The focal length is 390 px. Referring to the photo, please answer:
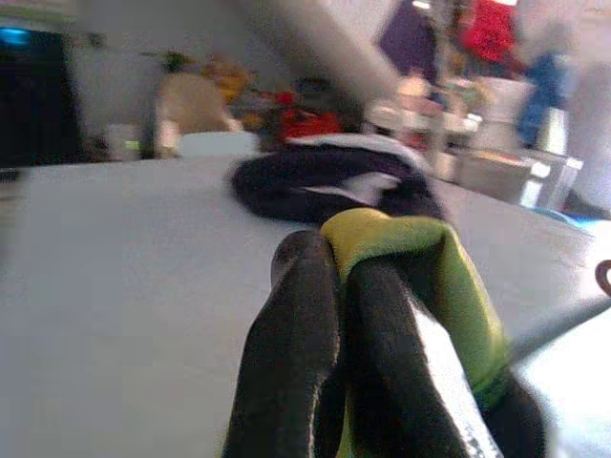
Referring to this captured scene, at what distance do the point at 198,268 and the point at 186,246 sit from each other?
0.194 feet

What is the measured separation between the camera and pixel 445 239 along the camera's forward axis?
82 mm

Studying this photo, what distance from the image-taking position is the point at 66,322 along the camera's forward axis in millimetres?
291

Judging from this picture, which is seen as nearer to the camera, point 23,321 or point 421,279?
point 421,279

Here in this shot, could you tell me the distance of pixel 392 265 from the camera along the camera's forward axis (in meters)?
0.075

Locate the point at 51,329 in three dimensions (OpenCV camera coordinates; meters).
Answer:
(-0.188, 0.073, 0.282)

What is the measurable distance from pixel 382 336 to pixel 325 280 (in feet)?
0.047

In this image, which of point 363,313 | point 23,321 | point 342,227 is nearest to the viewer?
point 363,313

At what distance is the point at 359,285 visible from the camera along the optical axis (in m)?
0.070

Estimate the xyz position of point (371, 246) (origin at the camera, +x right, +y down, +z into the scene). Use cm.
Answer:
(1.2, 0.3, 7.6)

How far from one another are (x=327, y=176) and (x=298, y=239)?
458 mm

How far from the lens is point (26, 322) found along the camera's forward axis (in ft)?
0.946

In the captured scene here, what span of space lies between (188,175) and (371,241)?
780 mm

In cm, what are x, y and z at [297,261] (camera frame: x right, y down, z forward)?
(-0.2, 0.6, 7.4)

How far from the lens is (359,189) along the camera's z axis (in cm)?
52.0

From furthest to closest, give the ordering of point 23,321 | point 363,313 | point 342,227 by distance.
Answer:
point 23,321
point 342,227
point 363,313

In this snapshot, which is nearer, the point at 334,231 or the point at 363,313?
the point at 363,313

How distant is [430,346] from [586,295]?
0.446 meters

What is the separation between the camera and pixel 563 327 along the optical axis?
352mm

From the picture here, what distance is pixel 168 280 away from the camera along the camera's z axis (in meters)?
0.358

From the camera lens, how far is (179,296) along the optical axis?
0.334 m
